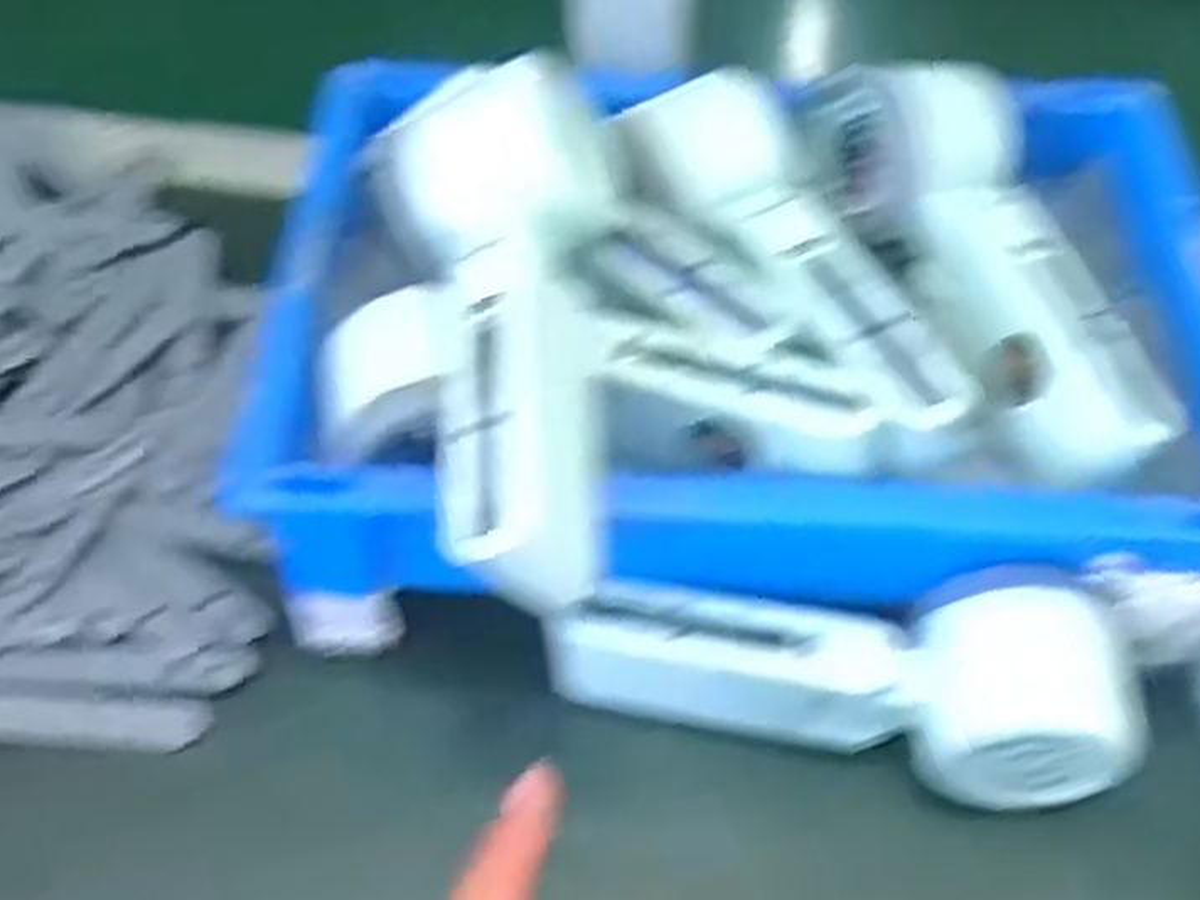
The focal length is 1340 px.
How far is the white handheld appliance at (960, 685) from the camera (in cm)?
40.4
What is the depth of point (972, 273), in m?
0.414
